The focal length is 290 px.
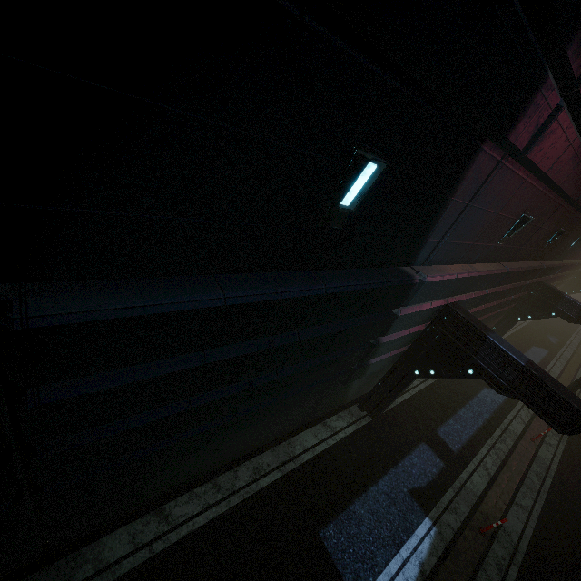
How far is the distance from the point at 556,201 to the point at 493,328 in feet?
37.7

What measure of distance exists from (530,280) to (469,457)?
9.29 m

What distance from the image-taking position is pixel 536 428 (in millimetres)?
13375

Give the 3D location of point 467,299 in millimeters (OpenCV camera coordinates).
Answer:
(5465, 266, 8945)

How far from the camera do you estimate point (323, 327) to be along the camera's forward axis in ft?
15.7

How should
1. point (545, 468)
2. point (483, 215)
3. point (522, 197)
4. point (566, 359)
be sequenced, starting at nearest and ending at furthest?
1. point (483, 215)
2. point (522, 197)
3. point (545, 468)
4. point (566, 359)

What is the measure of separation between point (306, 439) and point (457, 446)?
20.3 ft

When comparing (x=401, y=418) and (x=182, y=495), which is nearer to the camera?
(x=182, y=495)

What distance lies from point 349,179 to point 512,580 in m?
11.3

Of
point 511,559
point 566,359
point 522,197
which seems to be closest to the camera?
point 522,197

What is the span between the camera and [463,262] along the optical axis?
23.1 ft

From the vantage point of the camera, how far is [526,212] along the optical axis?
7156 mm

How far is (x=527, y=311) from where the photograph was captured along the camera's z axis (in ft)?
52.8

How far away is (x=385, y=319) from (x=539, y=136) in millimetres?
3760

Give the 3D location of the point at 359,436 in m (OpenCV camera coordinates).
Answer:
(2.26, 4.74, 9.45)

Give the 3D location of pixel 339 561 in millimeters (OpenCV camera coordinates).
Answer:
(1102, 6147, 6590)

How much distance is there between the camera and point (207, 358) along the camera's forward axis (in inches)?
137

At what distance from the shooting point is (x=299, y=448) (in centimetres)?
833

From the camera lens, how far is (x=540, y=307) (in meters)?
15.7

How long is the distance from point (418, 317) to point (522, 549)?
310 inches

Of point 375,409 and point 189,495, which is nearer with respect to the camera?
point 189,495

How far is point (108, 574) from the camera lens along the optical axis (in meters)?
5.16

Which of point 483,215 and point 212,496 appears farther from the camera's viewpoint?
point 212,496
